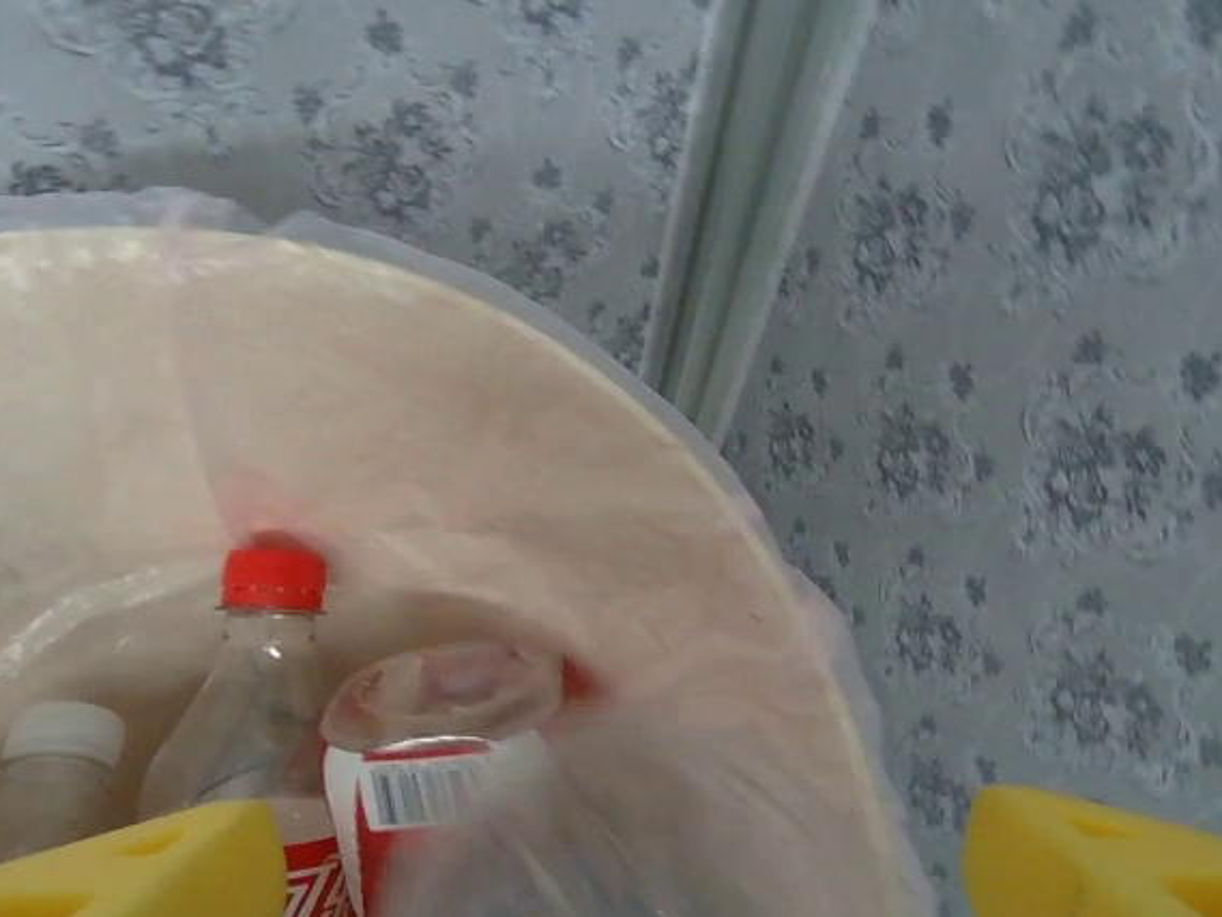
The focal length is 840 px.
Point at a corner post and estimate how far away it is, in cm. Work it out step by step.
Location: (750, 194)
Endpoints: (679, 186), (798, 223)
Apparent size = √((798 − 679)² + (223 − 186)²) = 125 px
Actual size ≈ 5.5 cm
Depth = focal length × actual size ÷ apparent size = 840 × 5.5 ÷ 125 = 37.0 cm
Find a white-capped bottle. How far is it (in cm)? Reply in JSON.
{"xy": [56, 741], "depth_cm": 26.4}
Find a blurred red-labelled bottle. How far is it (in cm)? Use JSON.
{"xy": [460, 795], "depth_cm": 21.1}
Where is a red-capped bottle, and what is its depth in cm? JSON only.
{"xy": [267, 645], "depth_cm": 25.3}
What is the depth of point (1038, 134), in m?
0.240
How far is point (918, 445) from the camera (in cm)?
33.2
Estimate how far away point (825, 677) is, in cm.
13.4
